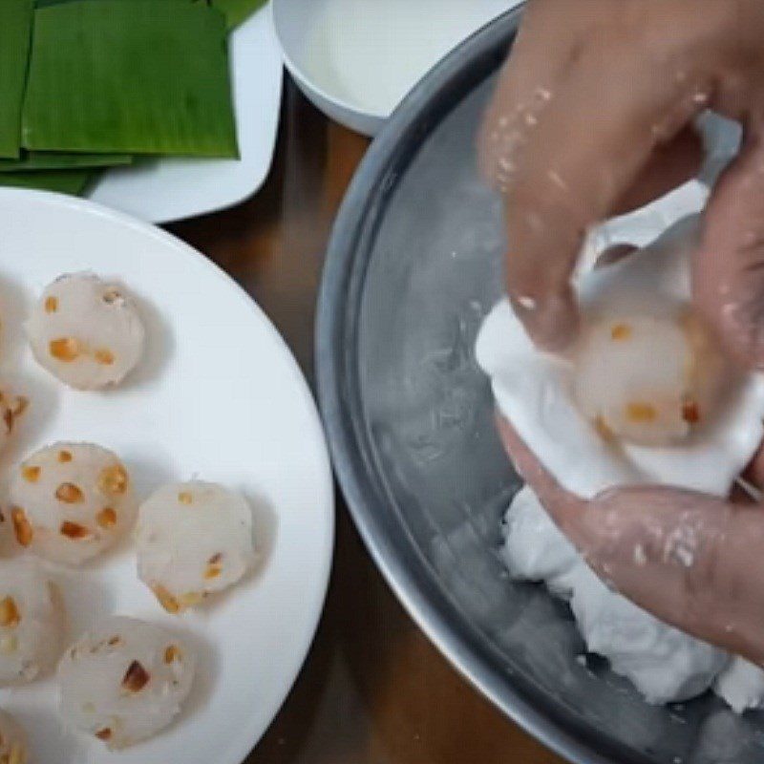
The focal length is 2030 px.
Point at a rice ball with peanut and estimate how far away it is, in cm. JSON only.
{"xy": [124, 681], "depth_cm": 49.3}
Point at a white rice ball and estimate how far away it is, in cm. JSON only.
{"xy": [647, 378], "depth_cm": 42.4}
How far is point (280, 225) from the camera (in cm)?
59.7
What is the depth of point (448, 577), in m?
0.461
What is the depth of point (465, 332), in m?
0.497
